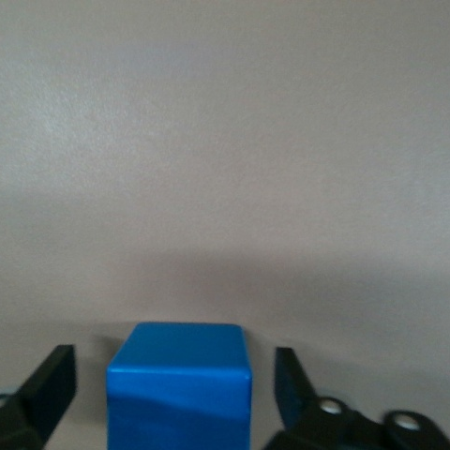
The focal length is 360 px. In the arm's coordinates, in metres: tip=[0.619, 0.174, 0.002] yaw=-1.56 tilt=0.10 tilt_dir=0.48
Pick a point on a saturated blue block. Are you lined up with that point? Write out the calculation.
Saturated blue block: at (180, 377)
Spot straight below the gripper: (179, 358)
Error right in the picture ≈ 0.005 m
Error up in the picture ≈ 0.009 m, after correcting for the viewing angle (in raw pixels, the point is below the landing spot)
Picture right, in the arm's axes = (cos(yaw), sin(yaw)) = (cos(-1.56), sin(-1.56)) = (0.011, -1.000)
Picture up, in the arm's axes = (-sin(yaw), cos(yaw)) = (1.000, 0.011)
Move = error right × picture right + error up × picture up = 0.005 × (0.011, -1.000) + 0.009 × (1.000, 0.011) = (0.009, -0.005) m
Goal = tip + move = (0.619, 0.174) + (0.009, -0.005) = (0.628, 0.169) m
Distance to move = √(0.009² + (-0.005)²) = 0.010 m
Lined up (within 0.02 m)? 0.010 < 0.02, so yes
